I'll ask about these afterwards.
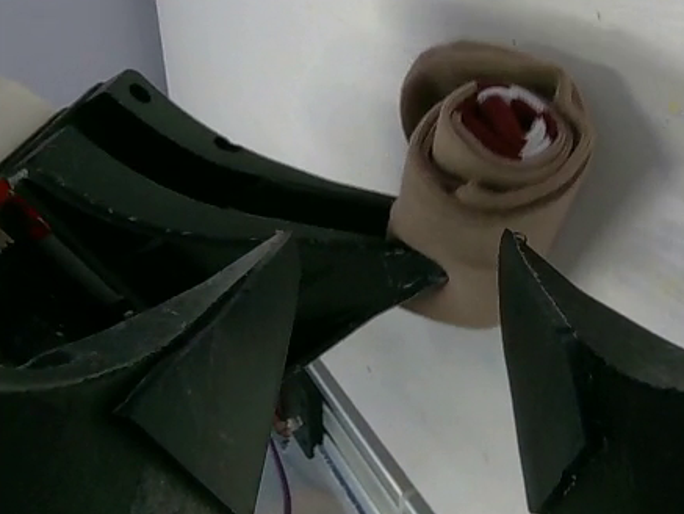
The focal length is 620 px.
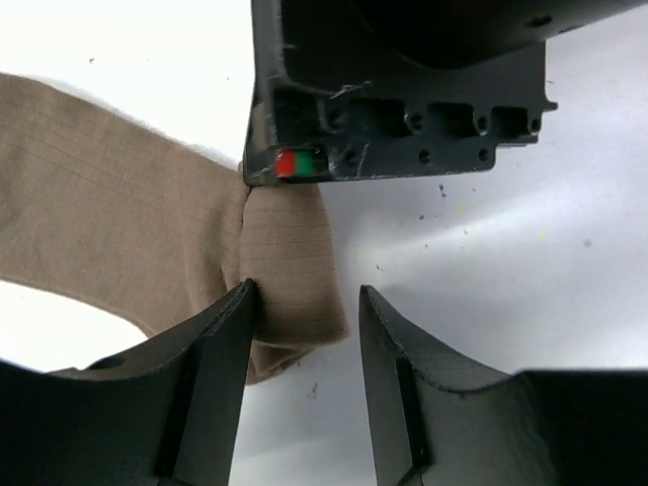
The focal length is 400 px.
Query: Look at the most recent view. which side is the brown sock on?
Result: Left.
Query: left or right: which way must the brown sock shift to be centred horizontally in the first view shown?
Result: Left.
